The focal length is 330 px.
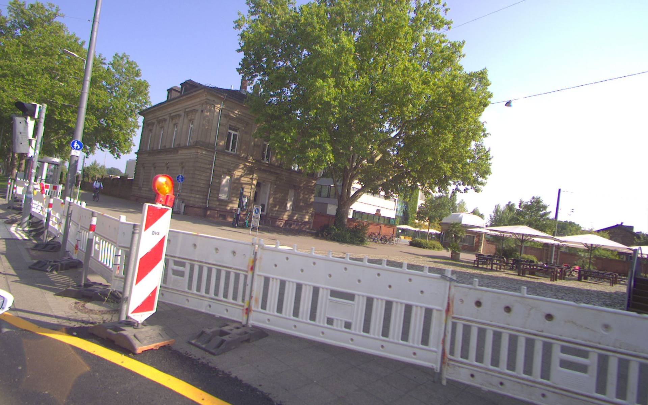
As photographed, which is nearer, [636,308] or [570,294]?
[636,308]

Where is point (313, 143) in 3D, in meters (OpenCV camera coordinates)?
(-0.74, -4.08, 20.70)

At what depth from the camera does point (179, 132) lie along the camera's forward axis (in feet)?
97.0

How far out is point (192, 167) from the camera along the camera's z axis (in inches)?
1046

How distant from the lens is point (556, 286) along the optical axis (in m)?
15.7

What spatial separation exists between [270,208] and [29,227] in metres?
21.8

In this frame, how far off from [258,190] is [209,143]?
6846 millimetres

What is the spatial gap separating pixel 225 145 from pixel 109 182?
27.7 meters

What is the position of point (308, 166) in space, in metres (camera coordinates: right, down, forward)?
(-1.05, -2.70, 20.64)

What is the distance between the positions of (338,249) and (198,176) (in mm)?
13061

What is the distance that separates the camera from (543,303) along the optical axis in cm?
882

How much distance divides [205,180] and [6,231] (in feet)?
57.4

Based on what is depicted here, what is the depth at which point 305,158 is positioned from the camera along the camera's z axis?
68.4 feet

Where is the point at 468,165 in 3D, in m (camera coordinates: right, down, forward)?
(10.92, -3.36, 25.35)

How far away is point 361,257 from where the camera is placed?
18.3m

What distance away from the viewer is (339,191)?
29.7 meters

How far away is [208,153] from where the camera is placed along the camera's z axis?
1049 inches

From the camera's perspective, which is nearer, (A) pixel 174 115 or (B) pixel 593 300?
(B) pixel 593 300

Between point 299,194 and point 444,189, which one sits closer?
point 444,189

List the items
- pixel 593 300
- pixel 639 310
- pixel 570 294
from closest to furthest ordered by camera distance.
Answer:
pixel 639 310, pixel 593 300, pixel 570 294

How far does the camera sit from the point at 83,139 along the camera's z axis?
38.0m

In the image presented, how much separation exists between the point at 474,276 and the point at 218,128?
855 inches

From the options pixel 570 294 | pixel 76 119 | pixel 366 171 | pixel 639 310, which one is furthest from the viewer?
pixel 76 119
